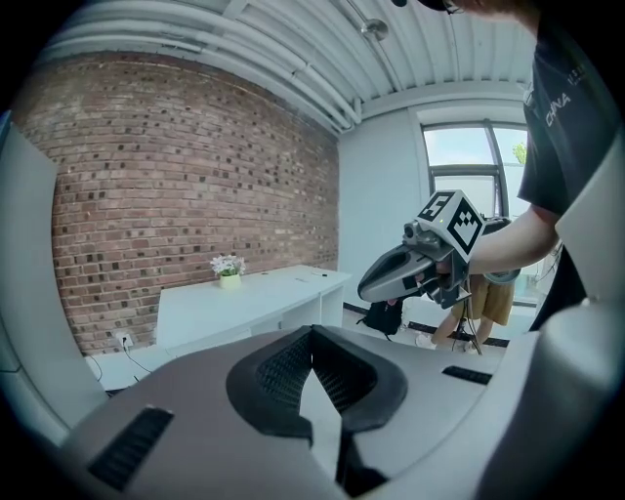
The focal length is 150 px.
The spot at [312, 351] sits 9.7 cm from the camera.
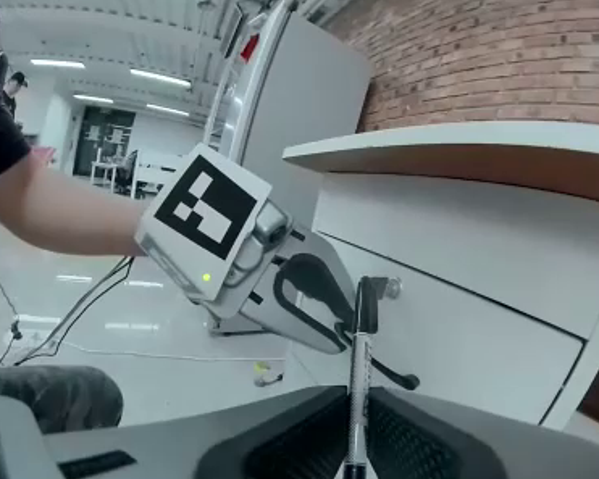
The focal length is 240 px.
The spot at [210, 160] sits 17.2 cm from the camera.
